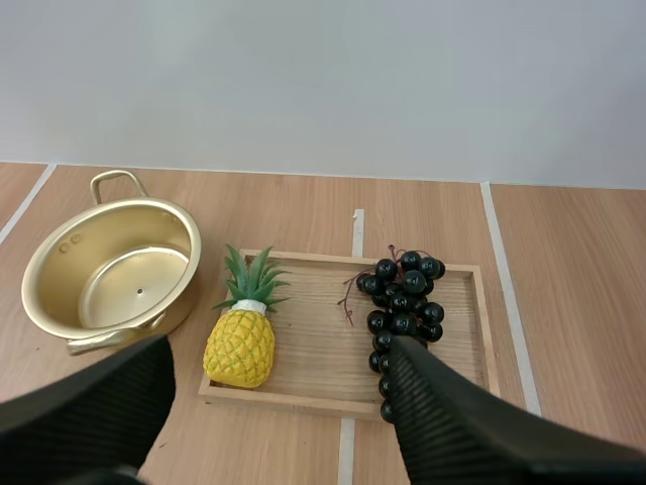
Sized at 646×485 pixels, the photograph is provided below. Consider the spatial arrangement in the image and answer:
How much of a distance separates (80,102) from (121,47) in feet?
0.363

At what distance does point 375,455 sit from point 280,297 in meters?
0.176

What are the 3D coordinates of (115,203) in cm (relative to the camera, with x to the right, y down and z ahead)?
(-22.5, -4.6, 41.6)

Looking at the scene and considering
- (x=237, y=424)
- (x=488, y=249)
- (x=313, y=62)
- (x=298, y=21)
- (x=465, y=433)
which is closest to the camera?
(x=465, y=433)

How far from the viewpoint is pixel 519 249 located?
1.490ft

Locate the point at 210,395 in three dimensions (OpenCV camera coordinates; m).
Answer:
(-0.101, 0.131, 0.342)

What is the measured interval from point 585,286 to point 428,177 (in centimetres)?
22.4

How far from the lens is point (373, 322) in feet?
1.166

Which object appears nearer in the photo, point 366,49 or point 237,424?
point 237,424

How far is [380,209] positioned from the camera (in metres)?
0.498

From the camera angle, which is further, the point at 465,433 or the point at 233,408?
the point at 233,408

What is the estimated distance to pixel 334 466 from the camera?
327 millimetres

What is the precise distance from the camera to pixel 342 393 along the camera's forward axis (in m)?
0.355

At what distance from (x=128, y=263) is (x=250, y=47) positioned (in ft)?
0.891

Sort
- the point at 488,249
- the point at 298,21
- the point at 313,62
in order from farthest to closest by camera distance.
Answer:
the point at 488,249
the point at 313,62
the point at 298,21

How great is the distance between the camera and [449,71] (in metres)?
0.401

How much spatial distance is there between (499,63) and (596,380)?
32.1 centimetres

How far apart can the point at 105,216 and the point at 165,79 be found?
6.63 inches

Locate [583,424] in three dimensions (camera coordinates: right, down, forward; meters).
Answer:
(0.227, 0.157, 0.340)

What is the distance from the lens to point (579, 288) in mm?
420

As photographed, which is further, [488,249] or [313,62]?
[488,249]

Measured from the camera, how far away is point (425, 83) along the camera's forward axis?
41.5 centimetres

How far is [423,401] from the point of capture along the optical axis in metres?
0.087
